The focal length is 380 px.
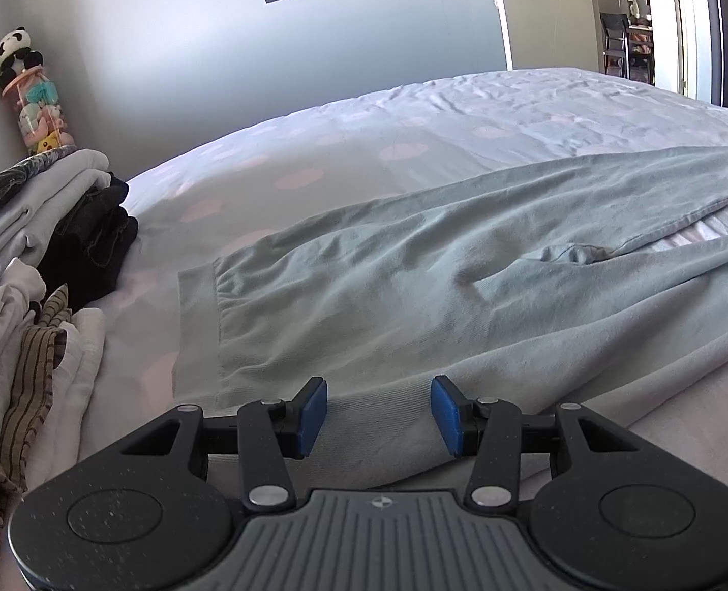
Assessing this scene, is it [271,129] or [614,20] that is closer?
[271,129]

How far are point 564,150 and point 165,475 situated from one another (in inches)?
21.13

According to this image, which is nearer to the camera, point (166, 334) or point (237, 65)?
point (166, 334)

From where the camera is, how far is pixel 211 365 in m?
0.245

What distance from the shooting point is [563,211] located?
31.3 cm

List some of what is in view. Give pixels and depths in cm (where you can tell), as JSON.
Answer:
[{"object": "panda", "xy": [12, 47]}, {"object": "bed", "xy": [481, 114], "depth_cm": 63.3}]

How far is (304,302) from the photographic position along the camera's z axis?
0.273 meters

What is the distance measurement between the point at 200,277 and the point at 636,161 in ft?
1.744

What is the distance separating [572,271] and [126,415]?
1.111ft

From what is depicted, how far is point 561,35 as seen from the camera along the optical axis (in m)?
1.611

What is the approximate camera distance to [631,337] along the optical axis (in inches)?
6.68

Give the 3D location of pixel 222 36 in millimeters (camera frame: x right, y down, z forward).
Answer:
(-711, -1263, 1448)

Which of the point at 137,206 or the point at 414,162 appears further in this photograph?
the point at 137,206

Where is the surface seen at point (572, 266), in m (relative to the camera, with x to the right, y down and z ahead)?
(0.145, -0.021, 0.235)

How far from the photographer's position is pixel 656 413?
0.148 m

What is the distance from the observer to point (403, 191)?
40.8cm

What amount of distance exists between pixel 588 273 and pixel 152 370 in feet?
1.097

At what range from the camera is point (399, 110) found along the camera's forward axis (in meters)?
0.765
